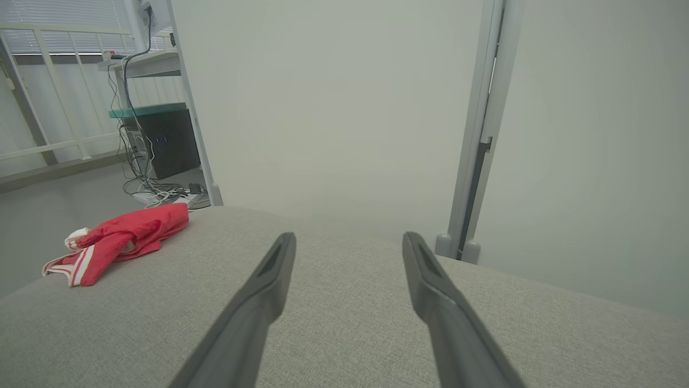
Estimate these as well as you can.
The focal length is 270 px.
How far is the surface at (405, 356) from where the picture was taken, in centimetres? Number only.
Answer:
25.6
How far is the surface at (163, 186) from where the picture was taken, in centimetres? Number only.
Answer:
187.1
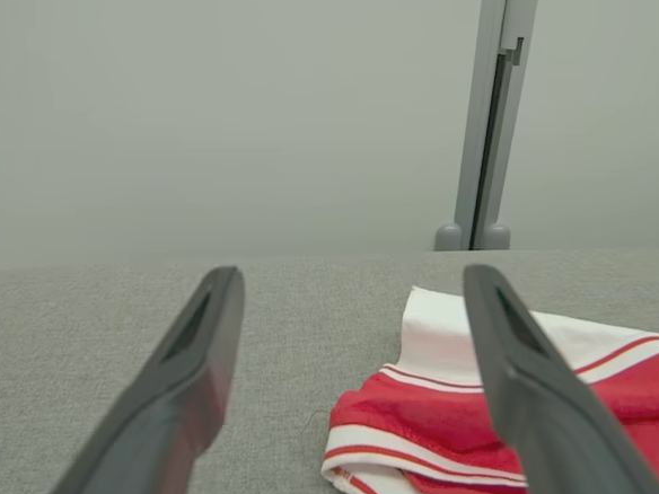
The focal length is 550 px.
How far is the surface at (445, 50) from where the picture was taken, in centimetres? Number only.
Answer:
69.5
How far is the surface at (411, 365) from where the picture was taken, in centimetres? Number only.
Answer:
32.2
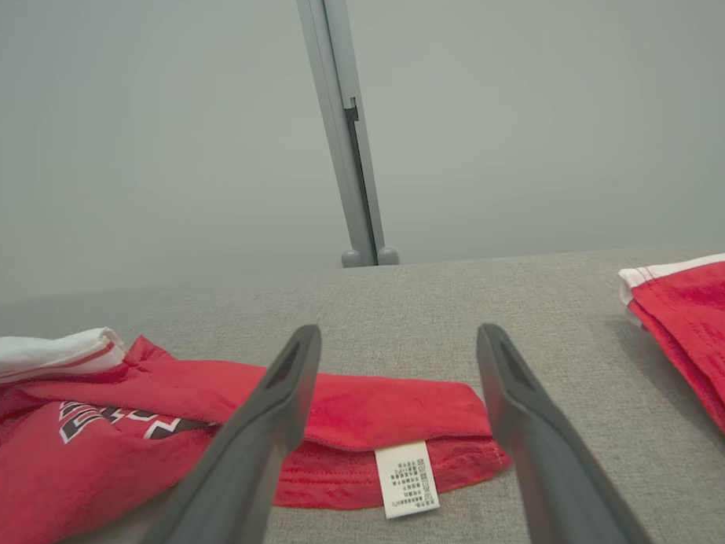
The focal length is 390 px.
How far is the surface at (582, 79) from where the picture was taken, in centimetres? Number only.
Answer:
56.3
How far is the surface at (709, 472) from where the picture was taken, in centimetres? Number only.
Answer:
16.2
